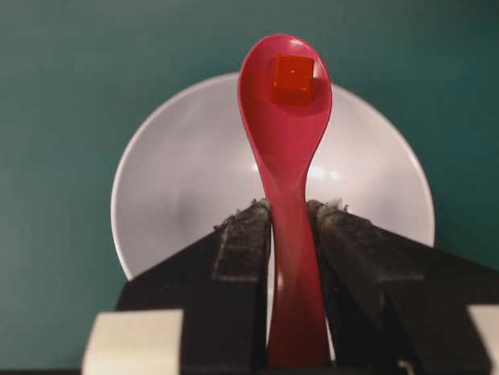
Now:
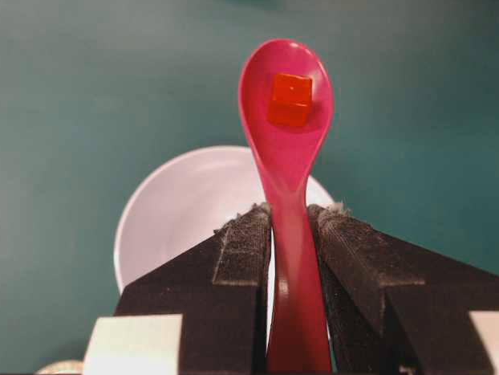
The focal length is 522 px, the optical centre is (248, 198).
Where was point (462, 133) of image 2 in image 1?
out of view
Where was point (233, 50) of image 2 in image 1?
out of view
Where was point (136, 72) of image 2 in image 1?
[123, 27]
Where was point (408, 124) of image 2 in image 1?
[457, 43]
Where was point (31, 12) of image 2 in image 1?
out of view
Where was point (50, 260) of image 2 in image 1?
[40, 253]
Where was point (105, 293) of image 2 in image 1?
[112, 285]
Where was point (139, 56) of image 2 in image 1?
[124, 9]
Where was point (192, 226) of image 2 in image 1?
[211, 187]
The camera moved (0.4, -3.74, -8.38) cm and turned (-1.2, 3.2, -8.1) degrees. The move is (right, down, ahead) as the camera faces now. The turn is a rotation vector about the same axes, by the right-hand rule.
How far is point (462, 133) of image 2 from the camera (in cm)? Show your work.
Same point in image 1: out of view, so can't triangulate
Depth by eye: about 50.9 cm
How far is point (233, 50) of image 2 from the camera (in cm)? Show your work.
Same point in image 1: out of view, so can't triangulate
Depth by eye: about 49.8 cm
